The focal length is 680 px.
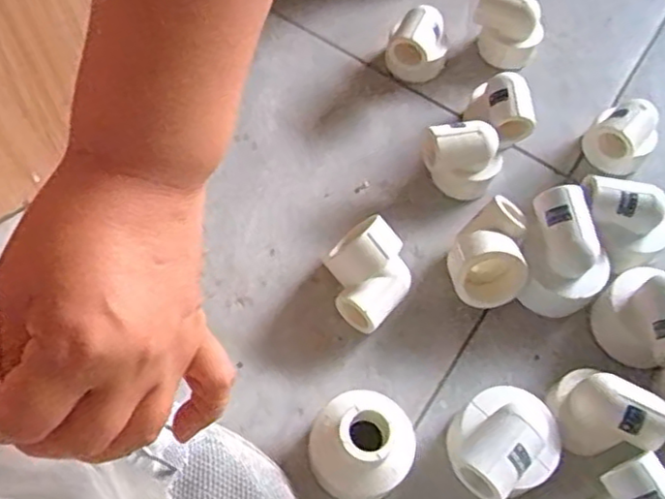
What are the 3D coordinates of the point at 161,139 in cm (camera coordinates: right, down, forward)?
(-6.1, -3.9, 24.2)

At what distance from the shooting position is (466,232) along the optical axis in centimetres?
49.1

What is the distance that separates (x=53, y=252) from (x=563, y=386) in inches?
14.07

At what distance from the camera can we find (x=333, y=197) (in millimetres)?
542

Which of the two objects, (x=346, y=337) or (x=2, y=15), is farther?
(x=346, y=337)

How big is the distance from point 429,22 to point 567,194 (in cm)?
18.8

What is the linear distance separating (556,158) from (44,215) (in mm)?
488

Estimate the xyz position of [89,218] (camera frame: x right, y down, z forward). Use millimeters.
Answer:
(-84, -11, 235)

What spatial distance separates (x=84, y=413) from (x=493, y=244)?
321mm

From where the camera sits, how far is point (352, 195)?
0.54 meters

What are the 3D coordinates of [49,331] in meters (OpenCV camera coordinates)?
(-0.096, 0.028, 0.230)

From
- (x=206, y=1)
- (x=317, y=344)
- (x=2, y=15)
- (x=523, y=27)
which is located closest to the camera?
(x=206, y=1)

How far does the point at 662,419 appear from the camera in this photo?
1.376 ft

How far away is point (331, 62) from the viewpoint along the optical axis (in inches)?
23.75

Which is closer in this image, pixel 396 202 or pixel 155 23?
pixel 155 23

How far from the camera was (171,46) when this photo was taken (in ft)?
0.75

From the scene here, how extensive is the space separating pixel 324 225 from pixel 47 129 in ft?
0.69

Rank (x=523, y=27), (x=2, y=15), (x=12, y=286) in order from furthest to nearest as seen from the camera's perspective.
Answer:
(x=523, y=27) > (x=2, y=15) > (x=12, y=286)

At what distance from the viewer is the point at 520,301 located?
20.07 inches

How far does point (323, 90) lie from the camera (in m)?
0.59

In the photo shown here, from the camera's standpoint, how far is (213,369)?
279mm

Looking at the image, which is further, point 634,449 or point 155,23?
point 634,449

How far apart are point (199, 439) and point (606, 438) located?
0.25 metres
